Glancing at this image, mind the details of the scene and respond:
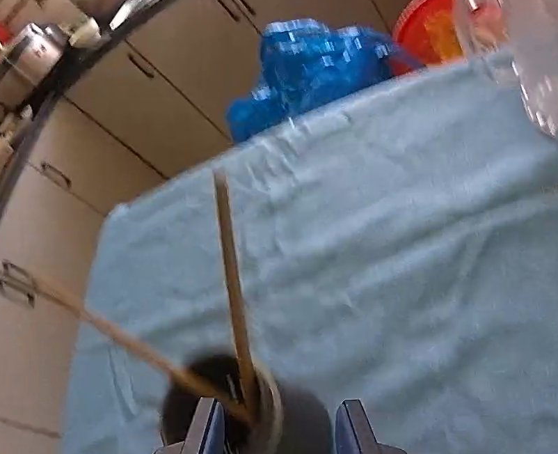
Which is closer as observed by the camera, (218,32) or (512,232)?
(512,232)

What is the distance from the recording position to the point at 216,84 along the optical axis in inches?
57.22

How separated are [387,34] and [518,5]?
3.751 feet

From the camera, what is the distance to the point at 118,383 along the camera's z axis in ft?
1.43

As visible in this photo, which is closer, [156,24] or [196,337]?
[196,337]

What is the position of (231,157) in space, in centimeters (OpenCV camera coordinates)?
(-6.1, -9.1, 54.5)

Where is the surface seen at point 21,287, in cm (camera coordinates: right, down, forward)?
(-72.8, 14.3, 104.8)

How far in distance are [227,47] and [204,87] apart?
0.19 metres

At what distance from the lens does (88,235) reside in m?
1.35

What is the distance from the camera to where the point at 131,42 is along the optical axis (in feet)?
4.25

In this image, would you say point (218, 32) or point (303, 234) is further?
point (218, 32)

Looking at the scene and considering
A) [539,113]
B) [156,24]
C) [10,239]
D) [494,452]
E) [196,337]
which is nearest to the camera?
[494,452]

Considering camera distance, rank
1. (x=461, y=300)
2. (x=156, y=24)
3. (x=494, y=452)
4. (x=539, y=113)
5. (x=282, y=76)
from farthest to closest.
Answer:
(x=156, y=24)
(x=282, y=76)
(x=539, y=113)
(x=461, y=300)
(x=494, y=452)

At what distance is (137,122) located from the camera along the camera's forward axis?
1572 mm

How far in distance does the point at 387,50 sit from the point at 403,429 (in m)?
0.60

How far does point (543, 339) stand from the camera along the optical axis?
0.796ft

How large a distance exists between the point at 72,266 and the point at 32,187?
28.8cm

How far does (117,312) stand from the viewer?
0.51 meters

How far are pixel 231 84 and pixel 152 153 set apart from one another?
18.92 inches

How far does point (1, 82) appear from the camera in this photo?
129.9 cm

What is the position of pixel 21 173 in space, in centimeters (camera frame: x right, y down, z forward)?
(-80.3, -19.9, 116.8)

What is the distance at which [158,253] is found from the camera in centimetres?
52.1

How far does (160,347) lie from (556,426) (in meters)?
0.38
